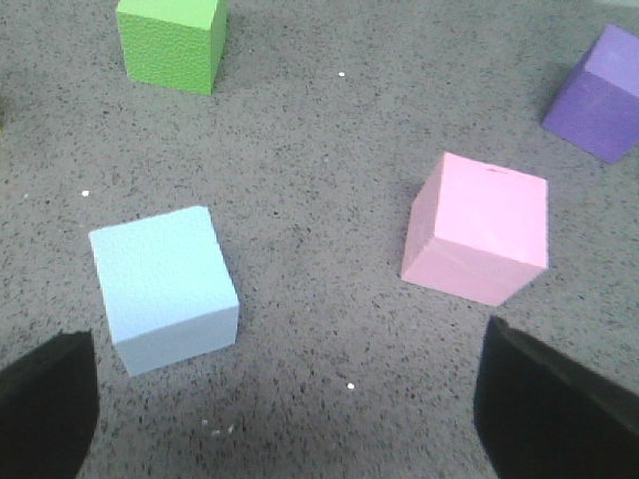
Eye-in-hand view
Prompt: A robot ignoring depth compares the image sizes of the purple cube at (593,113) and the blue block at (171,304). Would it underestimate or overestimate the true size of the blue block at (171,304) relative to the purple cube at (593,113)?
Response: overestimate

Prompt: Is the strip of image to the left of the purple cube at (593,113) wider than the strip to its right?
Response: yes

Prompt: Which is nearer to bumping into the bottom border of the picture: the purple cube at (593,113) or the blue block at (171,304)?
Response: the blue block

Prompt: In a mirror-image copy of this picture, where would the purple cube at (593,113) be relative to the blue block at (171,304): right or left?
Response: left

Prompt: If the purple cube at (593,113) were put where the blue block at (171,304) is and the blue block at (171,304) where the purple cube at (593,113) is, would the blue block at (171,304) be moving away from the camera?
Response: yes

